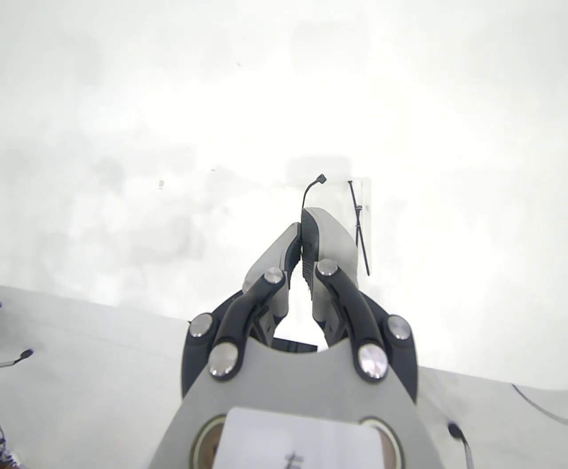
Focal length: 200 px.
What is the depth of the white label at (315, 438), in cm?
4.5
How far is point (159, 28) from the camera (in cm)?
20.3
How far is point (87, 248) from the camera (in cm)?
30.9
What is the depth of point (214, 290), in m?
0.286
